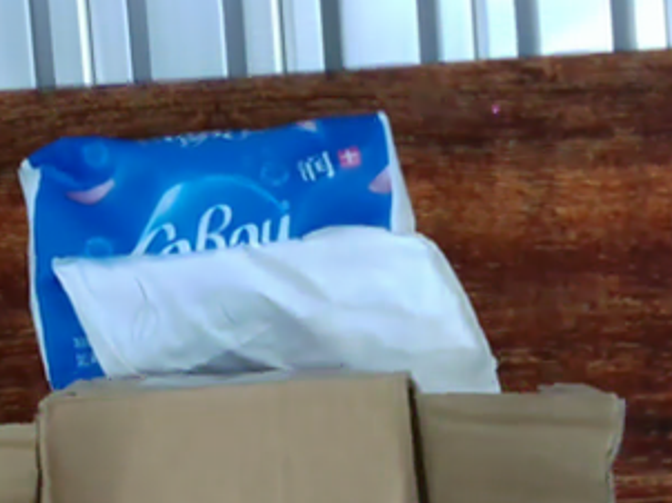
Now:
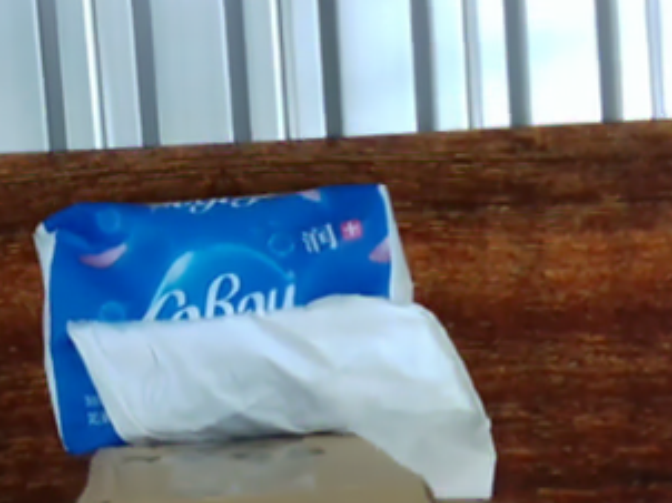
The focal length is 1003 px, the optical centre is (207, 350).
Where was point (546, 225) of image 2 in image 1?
[556, 161]
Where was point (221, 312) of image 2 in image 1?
[212, 245]
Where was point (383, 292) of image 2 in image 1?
[384, 223]
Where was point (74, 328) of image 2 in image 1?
[60, 265]
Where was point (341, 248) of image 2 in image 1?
[339, 176]
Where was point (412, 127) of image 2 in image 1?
[415, 59]
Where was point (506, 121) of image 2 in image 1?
[513, 51]
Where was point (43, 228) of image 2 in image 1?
[27, 163]
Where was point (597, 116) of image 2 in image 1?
[609, 46]
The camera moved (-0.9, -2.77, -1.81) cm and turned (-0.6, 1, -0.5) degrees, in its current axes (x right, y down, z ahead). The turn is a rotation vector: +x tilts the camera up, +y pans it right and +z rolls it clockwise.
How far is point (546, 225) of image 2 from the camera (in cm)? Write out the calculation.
In image 1: (556, 161)
Lens distortion: small
Corrected for the turn = (556, 161) rotated by (0.6, -1, 0.5) degrees = (539, 154)
Parallax in y = 154 - 225 = -71 px
Pixels from centre = 154 - 350 = -196 px
Depth = (focal length * move down - pixels from centre * move ahead) / parallax = (1003 * (-2.77) - (-196) * (-1.81)) / (-71) = (-2778.31 - 354.76) / (-71) = -3133.07 / (-71) = 44.1 cm
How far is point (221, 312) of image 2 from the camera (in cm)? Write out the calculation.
In image 1: (212, 245)
Lens distortion: small
Corrected for the turn = (212, 245) rotated by (0.6, -1, 0.5) degrees = (195, 234)
Parallax in y = 234 - 312 = -78 px
Pixels from centre = 234 - 350 = -116 px
Depth = (focal length * move down - pixels from centre * move ahead) / parallax = (1003 * (-2.77) - (-116) * (-1.81)) / (-78) = (-2778.31 - 209.96) / (-78) = -2988.27 / (-78) = 38.3 cm
